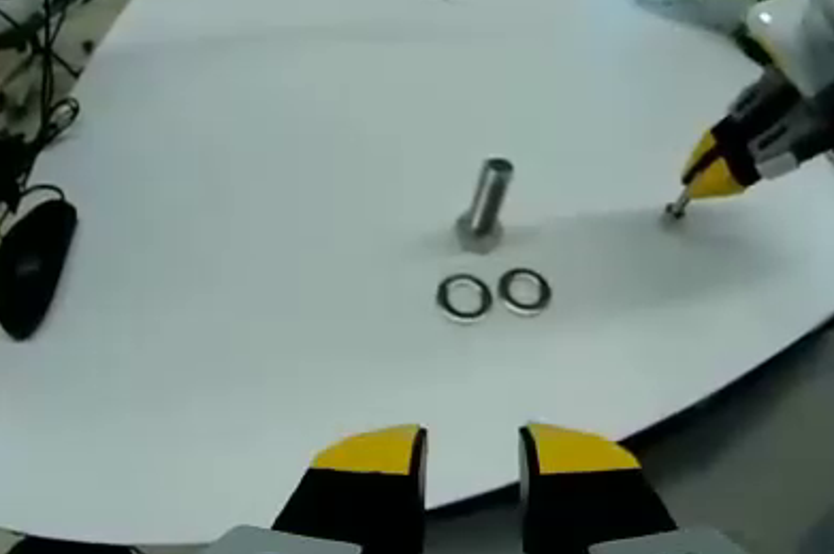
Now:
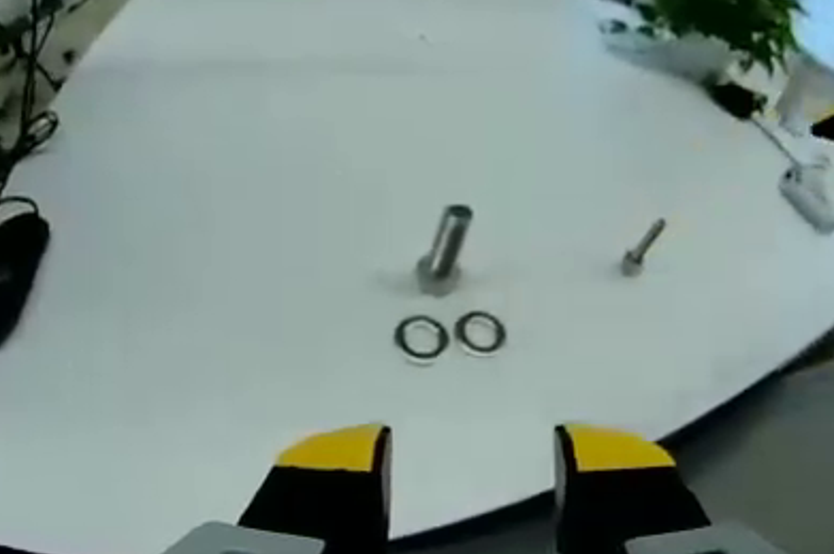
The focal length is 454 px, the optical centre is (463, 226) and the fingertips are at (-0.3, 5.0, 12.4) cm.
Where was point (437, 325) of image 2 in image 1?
[480, 284]
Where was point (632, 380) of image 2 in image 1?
[675, 340]
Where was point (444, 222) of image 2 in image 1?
[484, 177]
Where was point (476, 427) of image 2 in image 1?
[522, 391]
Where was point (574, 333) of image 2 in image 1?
[618, 290]
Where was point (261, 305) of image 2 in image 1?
[297, 275]
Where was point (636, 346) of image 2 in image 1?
[679, 304]
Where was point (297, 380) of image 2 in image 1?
[338, 351]
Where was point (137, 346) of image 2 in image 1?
[171, 327]
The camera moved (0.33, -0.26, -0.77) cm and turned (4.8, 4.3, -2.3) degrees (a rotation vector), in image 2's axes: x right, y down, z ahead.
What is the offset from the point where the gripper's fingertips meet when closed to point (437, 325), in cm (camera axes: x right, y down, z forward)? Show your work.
In image 1: (480, 284)
Lens distortion: small
Corrected for the turn = (480, 284) rotated by (-4.8, -4.3, 2.3) degrees = (443, 323)
Disparity in x = 443 - 437 = 6 px, too small to triangulate
Estimated depth ≈ 30.3 cm
Right of the camera = (x - centre x) · depth / focal length = (437 - 463) · 30.3 / 454 = -1.7 cm
Down from the camera = (y - centre y) · depth / focal length = (325 - 226) · 30.3 / 454 = 6.6 cm
From the fingertips = (right, down, depth) - fingertips = (-1.7, 6.6, 30.3) - (-0.3, 5.0, 12.4) = (-1.4, 1.6, 17.9) cm
If I closed now, would that point be between the fingertips? no
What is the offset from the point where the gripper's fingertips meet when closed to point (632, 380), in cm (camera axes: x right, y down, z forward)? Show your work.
In image 1: (675, 340)
Lens distortion: too large to triangulate
Estimated depth ≈ 31.0 cm
Right of the camera ≈ 12.7 cm
Down from the camera ≈ 11.5 cm
From the fingertips = (right, down, depth) - fingertips = (12.7, 11.5, 31.0) - (-0.3, 5.0, 12.4) = (13.0, 6.5, 18.6) cm
If I closed now, would that point be between the fingertips? no
